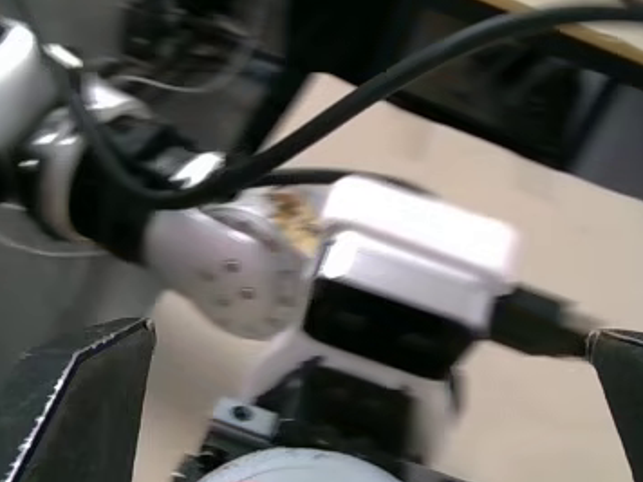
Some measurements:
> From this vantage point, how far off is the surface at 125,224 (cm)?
28.2 cm
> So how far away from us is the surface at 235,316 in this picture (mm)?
289 mm
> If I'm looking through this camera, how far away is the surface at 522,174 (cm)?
65.4 cm
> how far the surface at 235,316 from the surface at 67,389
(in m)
0.219 m
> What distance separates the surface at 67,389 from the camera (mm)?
71 mm
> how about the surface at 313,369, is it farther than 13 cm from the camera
yes
